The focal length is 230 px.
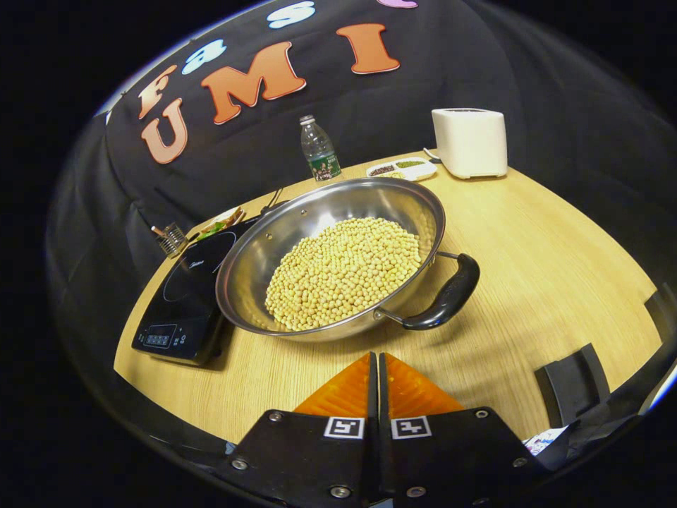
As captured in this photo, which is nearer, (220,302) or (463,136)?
(220,302)

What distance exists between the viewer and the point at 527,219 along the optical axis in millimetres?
254

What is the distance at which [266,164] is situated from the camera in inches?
29.61

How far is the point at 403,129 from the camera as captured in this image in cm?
64.7

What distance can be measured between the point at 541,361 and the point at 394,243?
0.669 feet

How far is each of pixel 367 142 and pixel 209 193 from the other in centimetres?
65.3

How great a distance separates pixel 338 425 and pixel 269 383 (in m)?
0.157

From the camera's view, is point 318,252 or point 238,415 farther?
point 318,252

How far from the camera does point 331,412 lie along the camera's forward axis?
3.02 inches

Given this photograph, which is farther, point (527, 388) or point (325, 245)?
point (325, 245)

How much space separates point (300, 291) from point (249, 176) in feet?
2.369

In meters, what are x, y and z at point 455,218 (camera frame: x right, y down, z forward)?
(0.166, -0.062, 0.300)

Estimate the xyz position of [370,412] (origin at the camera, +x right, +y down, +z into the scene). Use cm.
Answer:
(1.1, 7.5, 7.5)

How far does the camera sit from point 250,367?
20.5 cm

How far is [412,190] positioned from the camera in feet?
0.776

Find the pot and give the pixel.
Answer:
(332, 257)

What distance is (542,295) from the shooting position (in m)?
0.161

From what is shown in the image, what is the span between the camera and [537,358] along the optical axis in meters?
0.117
